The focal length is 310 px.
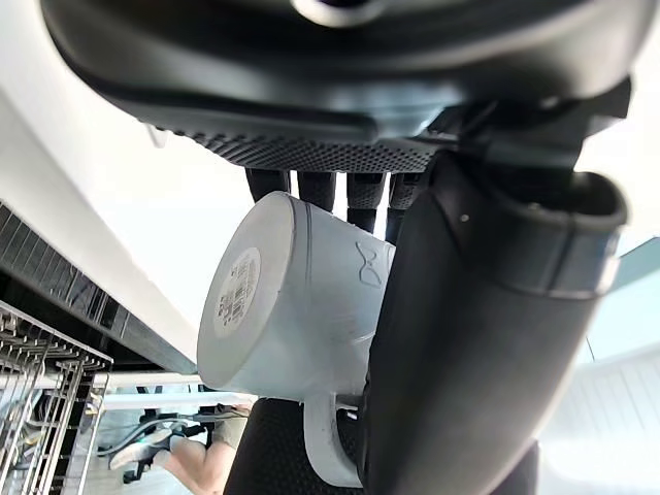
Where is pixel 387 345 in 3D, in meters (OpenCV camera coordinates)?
(0.009, 0.017, 0.062)

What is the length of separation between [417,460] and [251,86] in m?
0.072

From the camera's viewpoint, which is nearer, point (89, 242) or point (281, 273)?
point (281, 273)

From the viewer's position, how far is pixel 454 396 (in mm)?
54

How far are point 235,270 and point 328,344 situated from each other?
46mm

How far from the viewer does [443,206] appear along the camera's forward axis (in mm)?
49

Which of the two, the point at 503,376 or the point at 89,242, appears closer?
the point at 503,376

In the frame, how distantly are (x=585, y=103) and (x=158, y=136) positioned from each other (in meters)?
0.246

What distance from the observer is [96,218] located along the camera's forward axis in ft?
0.565

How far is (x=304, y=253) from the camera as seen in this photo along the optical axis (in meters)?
0.085

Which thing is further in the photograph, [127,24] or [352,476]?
[352,476]

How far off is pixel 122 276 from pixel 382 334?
233 millimetres

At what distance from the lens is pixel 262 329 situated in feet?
0.261

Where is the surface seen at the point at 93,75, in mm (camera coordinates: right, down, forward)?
(-38, -28, 46)

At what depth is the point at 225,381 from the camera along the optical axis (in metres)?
0.089

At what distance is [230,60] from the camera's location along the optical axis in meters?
0.042

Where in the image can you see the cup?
(288, 310)

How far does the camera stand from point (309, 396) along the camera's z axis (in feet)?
0.292
